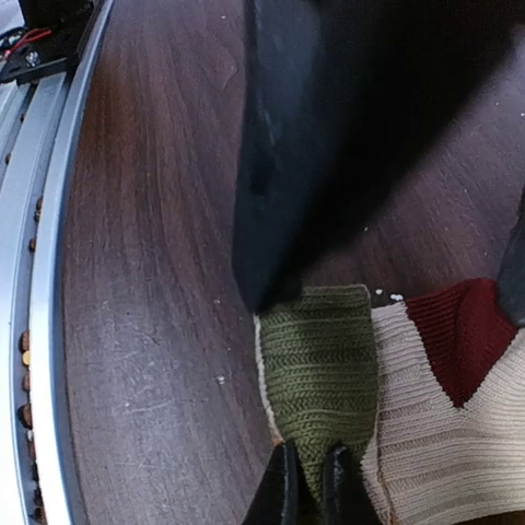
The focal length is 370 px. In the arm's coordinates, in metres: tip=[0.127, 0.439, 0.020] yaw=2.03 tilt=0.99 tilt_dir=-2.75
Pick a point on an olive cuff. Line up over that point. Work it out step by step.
Olive cuff: at (317, 372)
Where the gripper would land: (312, 458)
Gap right in the image ≈ 0.000 m
Gap up in the image ≈ 0.021 m
Image right, in the arm's axes = (cos(yaw), sin(yaw)) = (cos(2.03), sin(2.03)) = (-0.443, 0.896)
Image up, in the arm's axes = (-sin(yaw), cos(yaw)) = (-0.896, -0.443)
Move = gap right * image right + gap up * image up = 0.000 * (-0.443, 0.896) + 0.021 * (-0.896, -0.443) = (-0.019, -0.009) m
New position = tip + move = (0.127, 0.439) + (-0.019, -0.009) = (0.108, 0.430) m
Distance to move = sqrt((-0.019)^2 + (-0.009)^2) = 0.021 m
Already lined up (within 0.02 m)? 0.021 >= 0.02, so no
